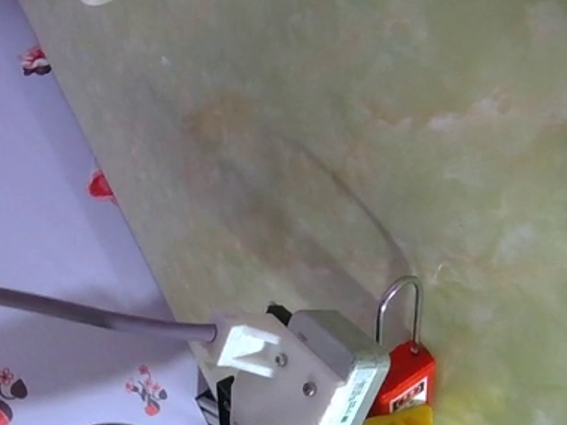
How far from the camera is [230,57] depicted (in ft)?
1.127

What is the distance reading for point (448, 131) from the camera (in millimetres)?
231

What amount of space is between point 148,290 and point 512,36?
68.5 centimetres

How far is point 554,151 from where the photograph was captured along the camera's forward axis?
0.195 m

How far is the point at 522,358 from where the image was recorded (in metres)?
0.247

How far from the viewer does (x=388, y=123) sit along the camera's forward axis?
0.257 m

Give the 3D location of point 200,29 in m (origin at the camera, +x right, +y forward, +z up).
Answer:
(-0.050, 0.359, 0.110)

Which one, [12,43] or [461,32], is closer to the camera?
[461,32]

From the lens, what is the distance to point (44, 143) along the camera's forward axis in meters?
0.762

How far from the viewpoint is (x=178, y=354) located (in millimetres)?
812

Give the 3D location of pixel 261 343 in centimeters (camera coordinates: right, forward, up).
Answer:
(-0.9, 24.1, -5.5)

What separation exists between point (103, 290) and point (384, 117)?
60.9cm

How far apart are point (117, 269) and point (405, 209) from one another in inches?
23.33

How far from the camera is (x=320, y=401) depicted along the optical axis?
0.224 m

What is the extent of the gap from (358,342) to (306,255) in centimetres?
13.7

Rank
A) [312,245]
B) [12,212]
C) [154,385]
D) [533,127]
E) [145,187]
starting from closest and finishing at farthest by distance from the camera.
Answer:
[533,127], [312,245], [145,187], [12,212], [154,385]

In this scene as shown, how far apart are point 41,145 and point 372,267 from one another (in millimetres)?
584

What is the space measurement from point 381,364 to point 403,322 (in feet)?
0.278

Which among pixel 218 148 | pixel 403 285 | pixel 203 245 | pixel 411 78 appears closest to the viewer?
pixel 411 78

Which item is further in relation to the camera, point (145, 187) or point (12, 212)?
point (12, 212)

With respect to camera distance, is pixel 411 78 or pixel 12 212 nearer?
pixel 411 78

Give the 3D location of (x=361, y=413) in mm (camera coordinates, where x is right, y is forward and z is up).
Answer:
(33, 238, -85)

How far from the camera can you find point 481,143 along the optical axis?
219 mm
